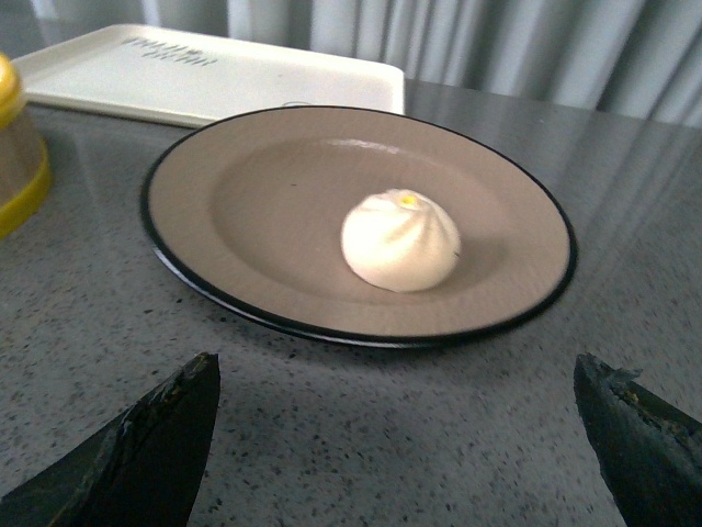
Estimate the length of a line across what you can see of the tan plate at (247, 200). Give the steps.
True size: about 20.6 cm
Edges: (141, 198), (574, 255)
Size in the image = sqrt((574 - 141)^2 + (255 - 198)^2) = 437 px
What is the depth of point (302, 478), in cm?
15.8
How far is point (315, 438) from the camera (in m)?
0.170
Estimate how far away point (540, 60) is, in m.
0.580
